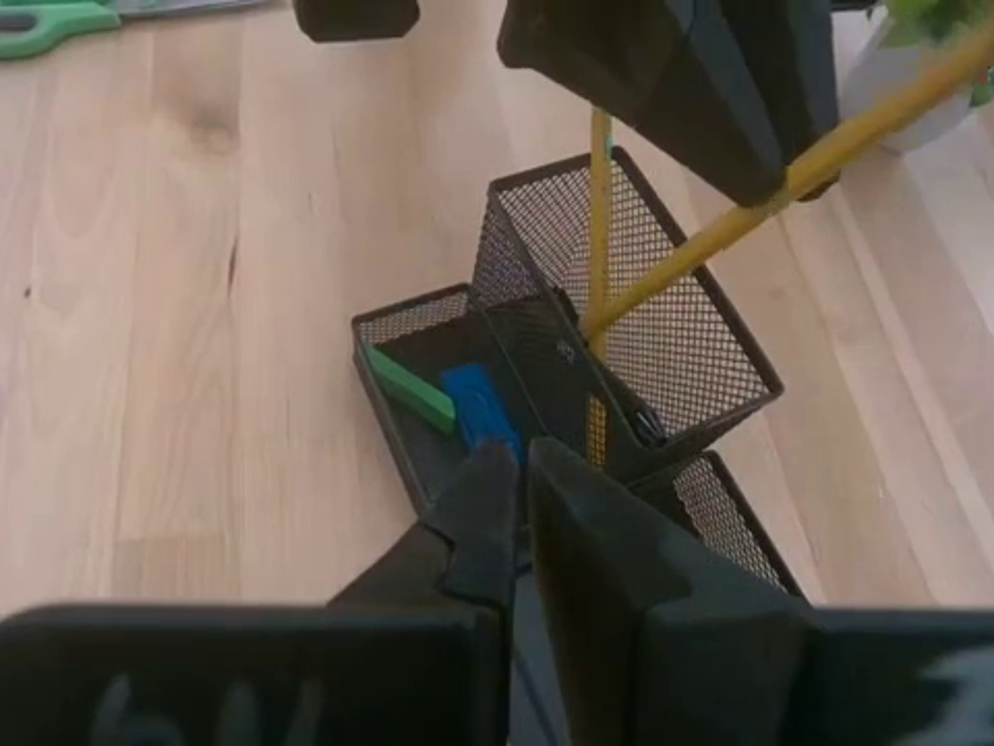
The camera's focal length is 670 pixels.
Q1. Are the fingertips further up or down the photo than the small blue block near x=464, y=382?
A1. down

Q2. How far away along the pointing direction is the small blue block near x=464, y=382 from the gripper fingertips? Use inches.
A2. 6.8 in

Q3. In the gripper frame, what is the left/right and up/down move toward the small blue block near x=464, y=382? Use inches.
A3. left by 0.2 in, down by 2.0 in

